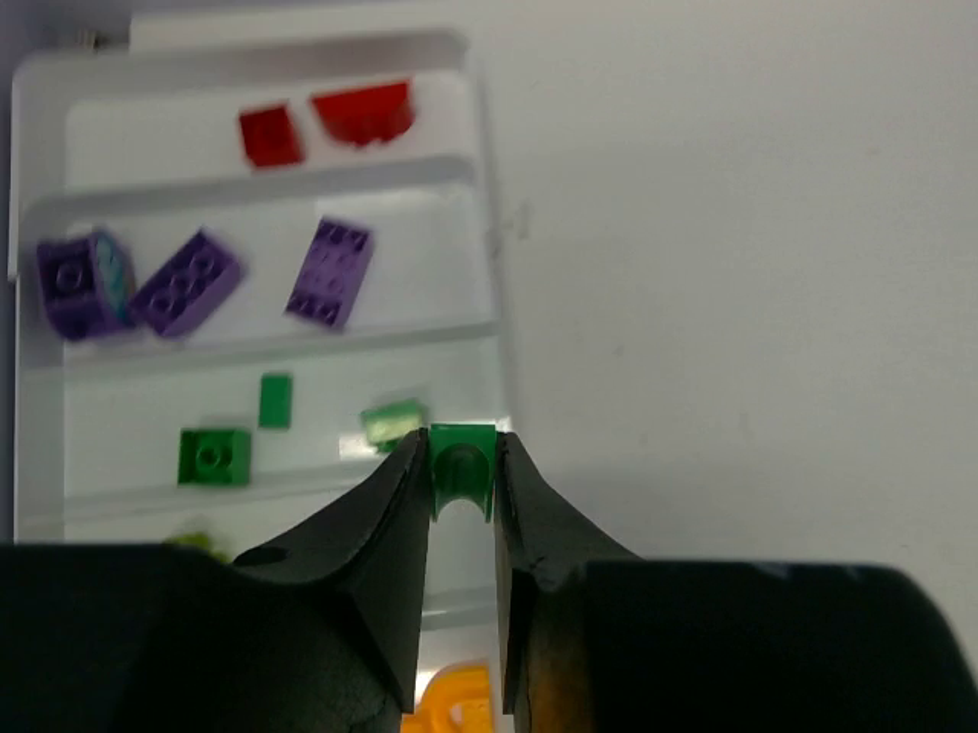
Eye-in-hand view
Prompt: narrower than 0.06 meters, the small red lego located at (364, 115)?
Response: yes

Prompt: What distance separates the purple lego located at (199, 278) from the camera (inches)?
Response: ~13.9 inches

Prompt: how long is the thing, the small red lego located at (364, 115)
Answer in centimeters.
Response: ~5.6 centimeters

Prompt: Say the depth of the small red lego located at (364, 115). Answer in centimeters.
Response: ~36.3 centimeters

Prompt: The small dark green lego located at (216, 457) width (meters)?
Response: ~0.037 meters

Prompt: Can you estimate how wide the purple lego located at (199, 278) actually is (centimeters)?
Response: ~3.8 centimeters

